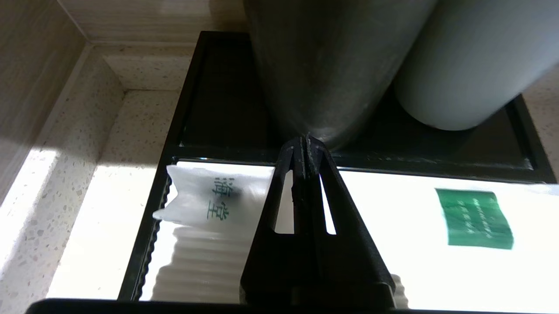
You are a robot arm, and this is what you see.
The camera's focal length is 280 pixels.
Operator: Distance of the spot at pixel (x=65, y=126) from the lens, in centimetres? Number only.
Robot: 21.8
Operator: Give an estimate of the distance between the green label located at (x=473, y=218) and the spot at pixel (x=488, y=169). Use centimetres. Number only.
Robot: 3.8
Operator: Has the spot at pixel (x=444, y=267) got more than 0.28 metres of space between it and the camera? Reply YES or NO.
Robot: NO
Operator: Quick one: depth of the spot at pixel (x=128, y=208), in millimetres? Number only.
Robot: 229
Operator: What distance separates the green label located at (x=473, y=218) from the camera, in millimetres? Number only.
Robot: 139
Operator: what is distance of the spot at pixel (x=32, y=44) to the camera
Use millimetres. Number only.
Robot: 202
